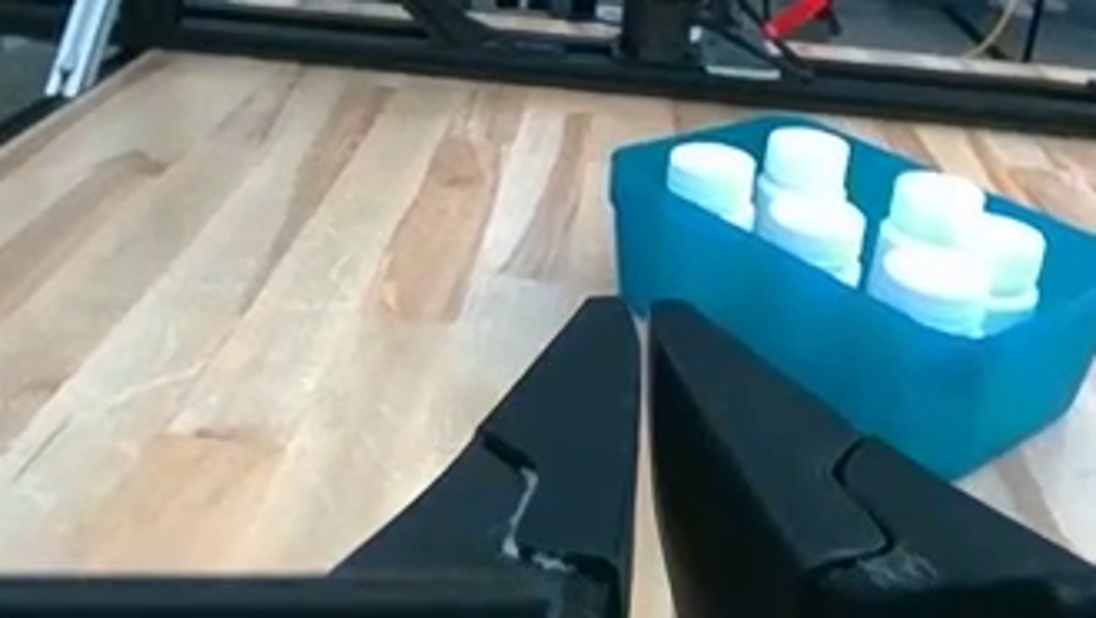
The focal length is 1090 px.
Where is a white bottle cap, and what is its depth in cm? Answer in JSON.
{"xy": [805, 151], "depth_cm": 48.0}
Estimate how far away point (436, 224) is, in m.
0.54
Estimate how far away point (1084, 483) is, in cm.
38.7
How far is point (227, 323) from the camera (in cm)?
44.0
